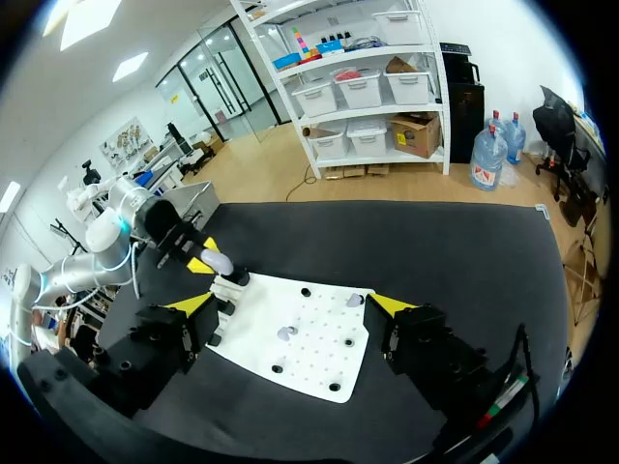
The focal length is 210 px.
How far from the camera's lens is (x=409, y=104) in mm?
1015

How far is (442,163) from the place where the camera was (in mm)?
1363

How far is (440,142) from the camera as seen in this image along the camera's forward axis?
4.154 feet

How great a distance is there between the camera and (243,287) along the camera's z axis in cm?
34.1

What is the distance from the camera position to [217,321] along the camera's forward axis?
0.333ft

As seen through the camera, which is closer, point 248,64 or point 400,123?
point 400,123

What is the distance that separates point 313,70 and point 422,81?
98.8 cm

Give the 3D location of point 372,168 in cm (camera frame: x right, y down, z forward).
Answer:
(62.6, -47.0, 157.5)

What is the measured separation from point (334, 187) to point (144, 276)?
1496 millimetres

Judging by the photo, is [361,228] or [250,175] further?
[250,175]

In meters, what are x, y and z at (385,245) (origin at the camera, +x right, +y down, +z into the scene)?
(0.139, 0.031, 0.301)

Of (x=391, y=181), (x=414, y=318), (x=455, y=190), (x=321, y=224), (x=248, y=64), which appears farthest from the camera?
(x=248, y=64)

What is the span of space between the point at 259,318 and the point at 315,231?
0.184 meters

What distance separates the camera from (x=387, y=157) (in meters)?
1.404

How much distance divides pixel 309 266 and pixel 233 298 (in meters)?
0.145

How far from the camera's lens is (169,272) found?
464 mm

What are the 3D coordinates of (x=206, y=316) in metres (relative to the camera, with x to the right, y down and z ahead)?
(-0.046, 0.046, 0.089)

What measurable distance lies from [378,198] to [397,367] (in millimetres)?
1476

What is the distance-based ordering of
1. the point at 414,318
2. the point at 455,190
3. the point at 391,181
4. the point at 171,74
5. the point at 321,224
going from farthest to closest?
the point at 171,74 > the point at 391,181 > the point at 455,190 > the point at 321,224 > the point at 414,318

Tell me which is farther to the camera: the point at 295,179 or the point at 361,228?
the point at 295,179

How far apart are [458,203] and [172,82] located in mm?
5081

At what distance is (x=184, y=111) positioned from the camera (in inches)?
140.36

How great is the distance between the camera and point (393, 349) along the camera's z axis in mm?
65
